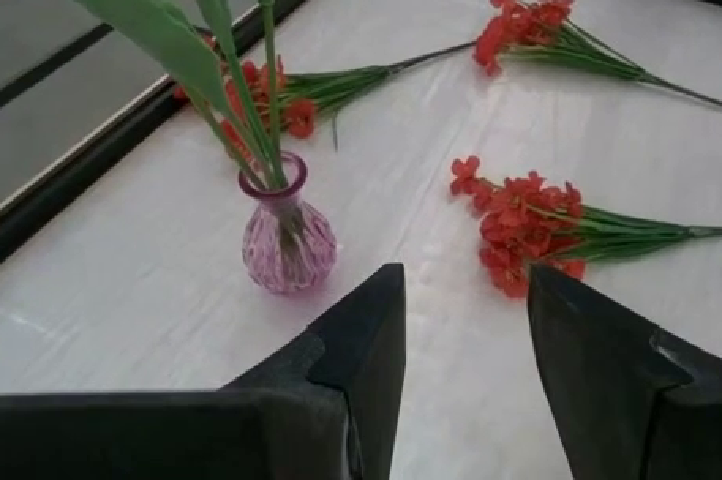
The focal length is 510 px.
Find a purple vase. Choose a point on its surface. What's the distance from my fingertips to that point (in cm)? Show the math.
Where the fingertips would meet: pixel (468, 290), depth ≈ 11.0 cm
Purple vase: pixel (291, 251), depth ≈ 31.7 cm
Ahead = object depth - fingertip depth = 31.7 - 11.0 = 20.7 cm
Right of the fingertips ≈ -9.0 cm
Down from the fingertips ≈ 1.3 cm
Total distance = sqrt(ahead^2 + right^2 + down^2) = sqrt(20.7^2 + (-9.0)^2 + 1.3^2) = 22.6 cm
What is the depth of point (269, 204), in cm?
28.4
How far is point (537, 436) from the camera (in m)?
0.310
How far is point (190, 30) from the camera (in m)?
0.156
